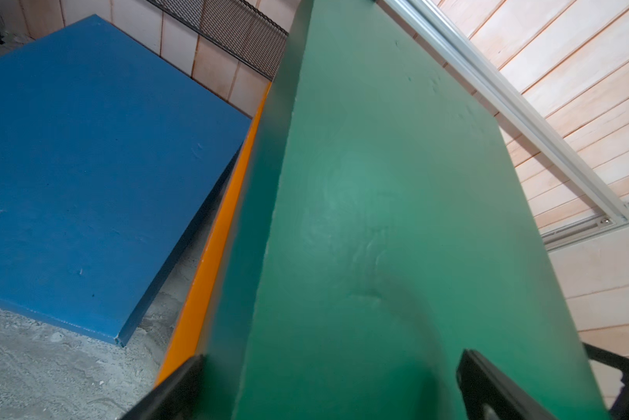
### What side-to-side motion aligns the claw with the blue shoebox seen at column 89, row 170? (in centimeters)
26.6cm to the left

### How far forward is the blue shoebox seen at column 89, row 170, measured from the fingertips along where the gripper points? (in centimeters)
21.1cm

